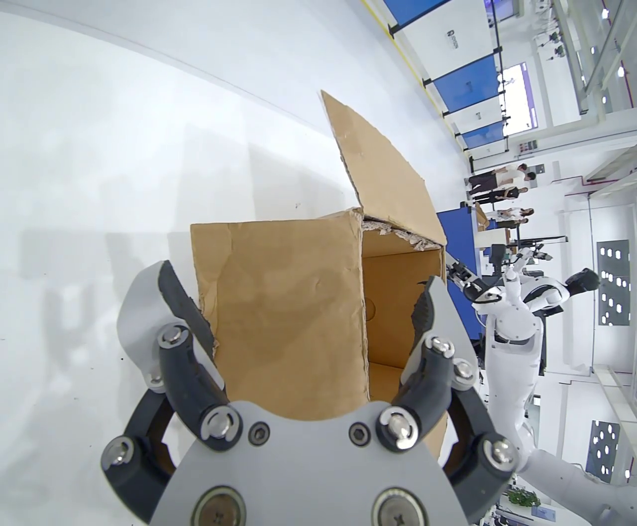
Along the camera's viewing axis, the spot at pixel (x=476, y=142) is 5.5 meters out.
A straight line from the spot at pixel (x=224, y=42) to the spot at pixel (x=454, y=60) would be 3.8 meters long.
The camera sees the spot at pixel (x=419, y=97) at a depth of 3.5 meters.
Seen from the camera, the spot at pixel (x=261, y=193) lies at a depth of 0.3 meters.
